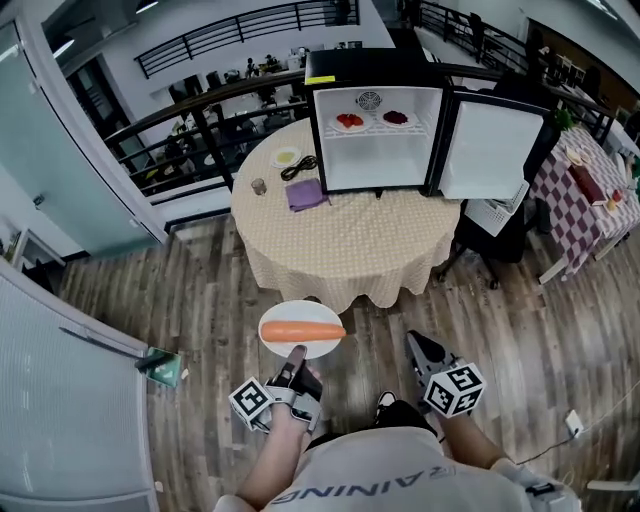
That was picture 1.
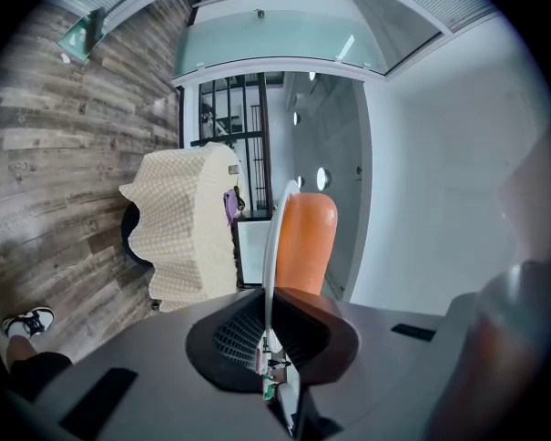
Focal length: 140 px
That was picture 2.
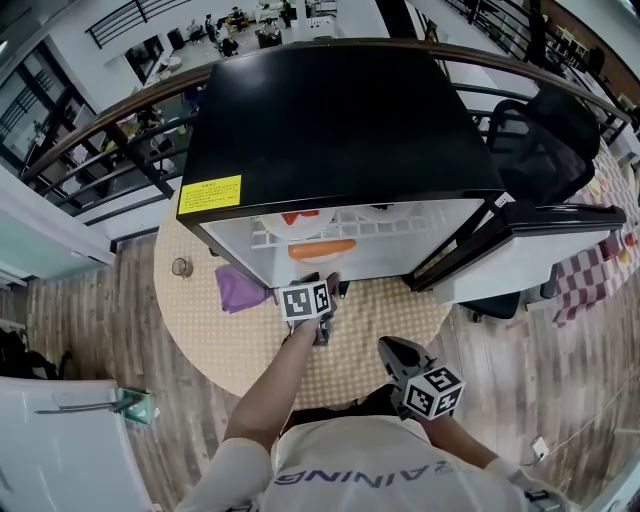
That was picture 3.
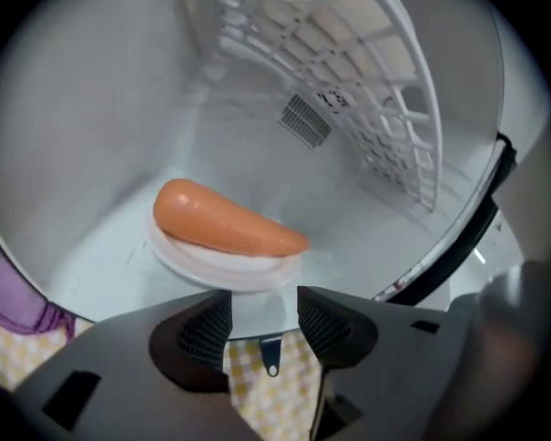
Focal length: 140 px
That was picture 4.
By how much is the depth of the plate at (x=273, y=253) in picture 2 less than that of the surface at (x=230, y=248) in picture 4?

2.4 centimetres

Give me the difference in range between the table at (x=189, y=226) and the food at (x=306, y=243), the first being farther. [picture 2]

24.8 centimetres

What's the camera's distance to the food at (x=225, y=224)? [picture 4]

11.2 centimetres

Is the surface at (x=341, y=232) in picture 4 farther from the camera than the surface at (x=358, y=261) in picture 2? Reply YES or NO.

NO

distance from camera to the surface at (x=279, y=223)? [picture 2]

10.0 centimetres

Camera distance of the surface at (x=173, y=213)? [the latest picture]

9.0 centimetres

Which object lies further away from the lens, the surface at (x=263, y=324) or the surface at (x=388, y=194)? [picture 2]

the surface at (x=388, y=194)

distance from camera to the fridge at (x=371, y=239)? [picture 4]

22.5 centimetres

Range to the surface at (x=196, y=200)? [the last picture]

9.9 centimetres

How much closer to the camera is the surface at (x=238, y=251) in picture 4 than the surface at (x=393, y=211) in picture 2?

131.1 centimetres

